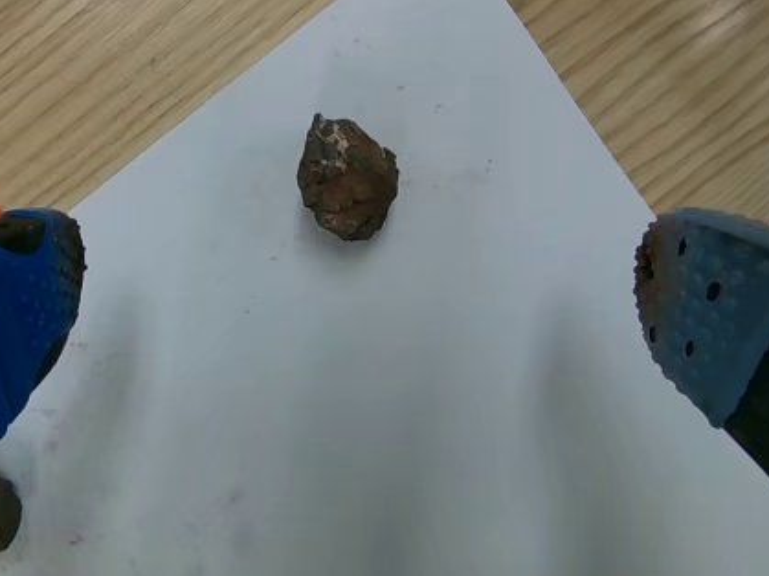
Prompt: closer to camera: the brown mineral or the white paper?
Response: The brown mineral.

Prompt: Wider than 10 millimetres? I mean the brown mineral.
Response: Yes.

